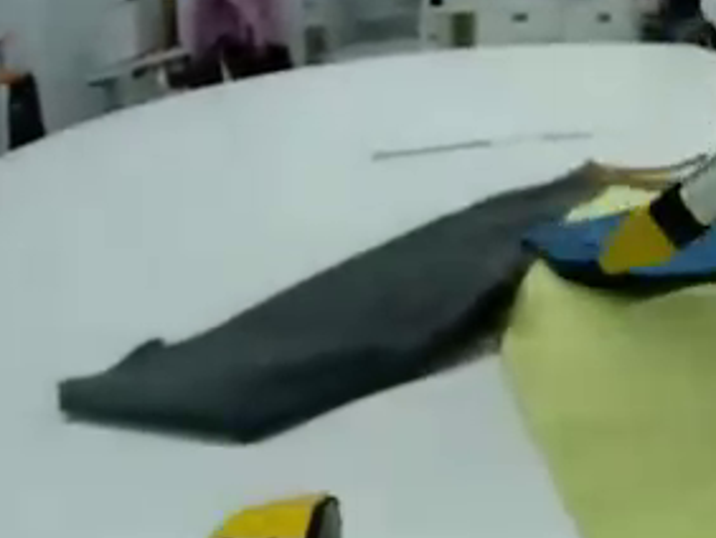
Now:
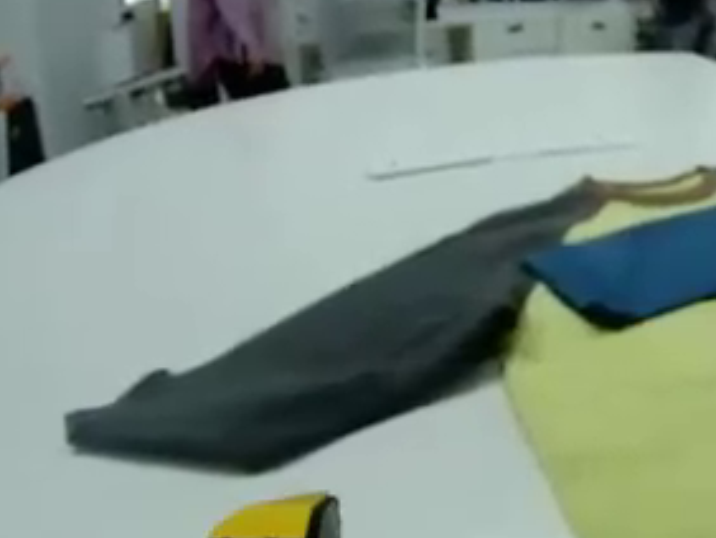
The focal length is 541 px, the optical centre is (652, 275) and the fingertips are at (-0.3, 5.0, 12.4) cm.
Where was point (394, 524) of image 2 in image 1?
[393, 495]
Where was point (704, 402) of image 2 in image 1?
[698, 382]
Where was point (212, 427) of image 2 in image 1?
[206, 396]
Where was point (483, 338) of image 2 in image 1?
[481, 313]
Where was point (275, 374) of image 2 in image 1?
[271, 345]
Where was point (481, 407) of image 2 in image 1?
[478, 380]
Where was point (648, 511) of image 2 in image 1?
[641, 489]
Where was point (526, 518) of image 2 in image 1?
[521, 493]
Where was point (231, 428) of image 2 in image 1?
[227, 398]
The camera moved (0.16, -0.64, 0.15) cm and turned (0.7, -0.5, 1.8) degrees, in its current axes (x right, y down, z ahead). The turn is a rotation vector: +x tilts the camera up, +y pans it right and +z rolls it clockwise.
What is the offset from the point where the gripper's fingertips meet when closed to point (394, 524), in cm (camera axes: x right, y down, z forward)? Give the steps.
Match in image 1: (393, 495)
Lens distortion: too large to triangulate
Estimated depth ≈ 18.1 cm
Right of the camera ≈ -10.3 cm
Down from the camera ≈ 9.9 cm
Offset = (right, down, depth) − fingertips = (-10.3, 9.9, 18.1) − (-0.3, 5.0, 12.4) = (-10.0, 4.9, 5.7) cm
Is that point where the fingertips would close? no
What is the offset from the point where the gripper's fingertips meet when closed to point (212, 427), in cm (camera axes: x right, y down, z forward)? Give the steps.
Match in image 1: (206, 396)
Lens distortion: too large to triangulate
Estimated depth ≈ 19.1 cm
Right of the camera ≈ -21.6 cm
Down from the camera ≈ 7.5 cm
Offset = (right, down, depth) − fingertips = (-21.6, 7.5, 19.1) − (-0.3, 5.0, 12.4) = (-21.3, 2.5, 6.7) cm
Is that point where the fingertips would close? no
